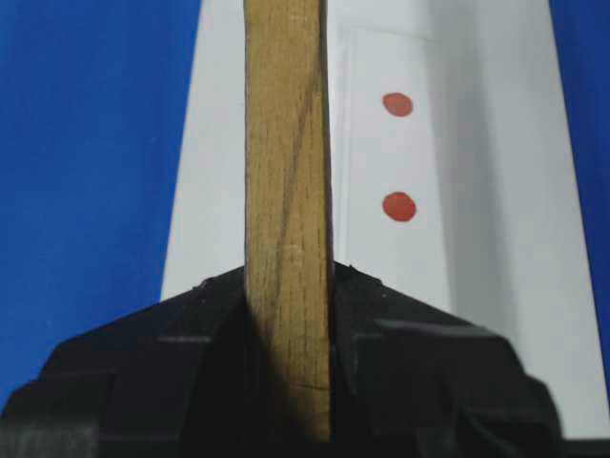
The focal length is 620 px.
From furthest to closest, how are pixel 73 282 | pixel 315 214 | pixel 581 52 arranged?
pixel 581 52, pixel 73 282, pixel 315 214

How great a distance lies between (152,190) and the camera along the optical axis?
0.308 m

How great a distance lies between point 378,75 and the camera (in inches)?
13.33

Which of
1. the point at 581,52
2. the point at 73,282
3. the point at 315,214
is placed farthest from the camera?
the point at 581,52

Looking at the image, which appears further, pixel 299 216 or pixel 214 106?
pixel 214 106

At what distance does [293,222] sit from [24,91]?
25.6 centimetres

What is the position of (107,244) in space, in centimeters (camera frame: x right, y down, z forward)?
(-9.2, 0.3, 29.5)

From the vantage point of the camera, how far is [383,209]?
1.008 ft

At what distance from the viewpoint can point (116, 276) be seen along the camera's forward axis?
0.290 meters

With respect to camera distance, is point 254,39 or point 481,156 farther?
point 481,156

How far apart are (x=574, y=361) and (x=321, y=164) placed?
0.238m

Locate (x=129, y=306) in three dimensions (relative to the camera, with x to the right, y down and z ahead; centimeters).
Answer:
(-7.9, 3.1, 28.5)

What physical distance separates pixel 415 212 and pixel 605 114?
14.7cm

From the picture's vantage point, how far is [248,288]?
0.385ft

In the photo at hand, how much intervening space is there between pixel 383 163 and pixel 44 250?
0.170 meters

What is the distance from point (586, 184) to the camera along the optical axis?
34.3cm

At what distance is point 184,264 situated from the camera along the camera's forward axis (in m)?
0.295

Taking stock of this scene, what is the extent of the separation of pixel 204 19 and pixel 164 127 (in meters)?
0.073

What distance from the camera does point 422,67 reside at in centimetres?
34.7

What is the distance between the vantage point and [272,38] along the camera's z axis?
0.123m

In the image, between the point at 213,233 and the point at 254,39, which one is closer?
the point at 254,39

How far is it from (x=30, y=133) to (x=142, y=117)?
0.183ft

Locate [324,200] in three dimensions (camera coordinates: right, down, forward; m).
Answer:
(0.005, -0.007, 0.119)
